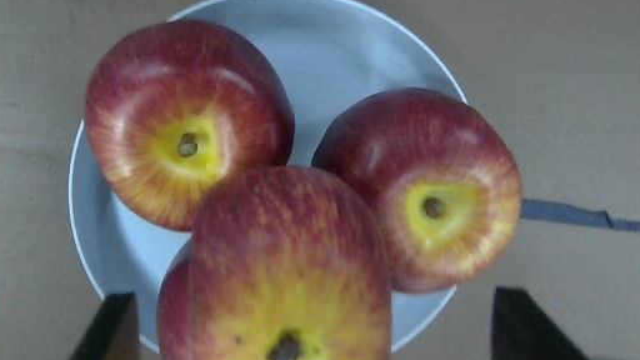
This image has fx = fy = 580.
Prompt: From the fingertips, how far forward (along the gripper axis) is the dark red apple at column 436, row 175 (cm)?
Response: roughly 4.0 centimeters

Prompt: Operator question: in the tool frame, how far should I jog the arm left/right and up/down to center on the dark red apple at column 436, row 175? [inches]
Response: right: 1.8 inches, then up: 1.0 inches

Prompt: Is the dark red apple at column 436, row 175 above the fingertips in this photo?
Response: yes

